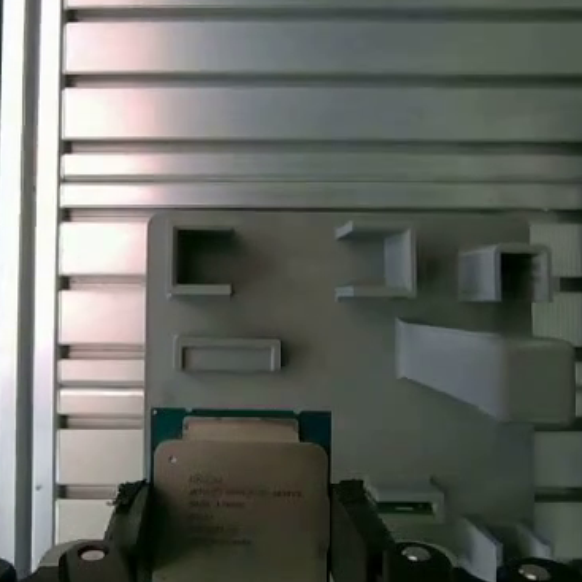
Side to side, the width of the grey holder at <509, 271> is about 4.7 cm.
